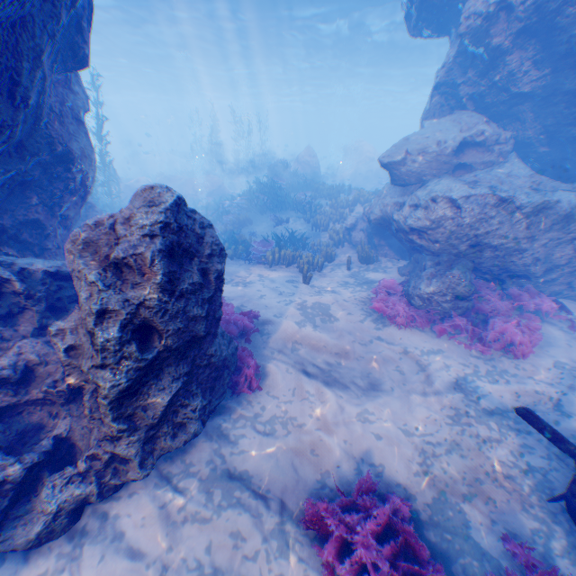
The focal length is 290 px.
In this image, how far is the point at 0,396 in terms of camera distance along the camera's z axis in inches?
152

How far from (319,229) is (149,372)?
12087 mm

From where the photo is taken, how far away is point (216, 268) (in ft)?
14.9

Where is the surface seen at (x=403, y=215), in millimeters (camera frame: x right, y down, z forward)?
(3686, -2309, 9180)

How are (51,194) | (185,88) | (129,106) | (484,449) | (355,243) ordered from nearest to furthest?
(484,449)
(51,194)
(355,243)
(185,88)
(129,106)

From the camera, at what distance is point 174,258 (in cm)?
391

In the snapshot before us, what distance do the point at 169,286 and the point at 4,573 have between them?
12.8 feet

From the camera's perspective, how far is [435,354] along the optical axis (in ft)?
24.2

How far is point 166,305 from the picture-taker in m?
3.74

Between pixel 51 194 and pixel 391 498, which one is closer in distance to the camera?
pixel 391 498

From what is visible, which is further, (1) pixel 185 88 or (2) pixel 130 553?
(1) pixel 185 88

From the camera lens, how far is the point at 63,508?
3621 millimetres

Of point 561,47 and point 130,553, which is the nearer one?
point 130,553

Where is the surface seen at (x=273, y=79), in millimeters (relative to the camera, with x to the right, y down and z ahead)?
(-1969, -27626, 38188)

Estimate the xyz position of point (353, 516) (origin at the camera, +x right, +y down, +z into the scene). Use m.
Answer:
(0.91, 3.18, 4.01)

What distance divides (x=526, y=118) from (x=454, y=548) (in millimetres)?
11860

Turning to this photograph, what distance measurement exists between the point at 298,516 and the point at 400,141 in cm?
1114

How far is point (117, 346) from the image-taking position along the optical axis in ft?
11.0

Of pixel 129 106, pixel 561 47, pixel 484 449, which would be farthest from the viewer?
pixel 129 106

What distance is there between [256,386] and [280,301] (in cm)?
333

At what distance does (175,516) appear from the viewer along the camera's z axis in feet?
13.2

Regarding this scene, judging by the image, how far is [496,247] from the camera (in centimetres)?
833

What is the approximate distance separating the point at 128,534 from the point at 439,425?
5.48m
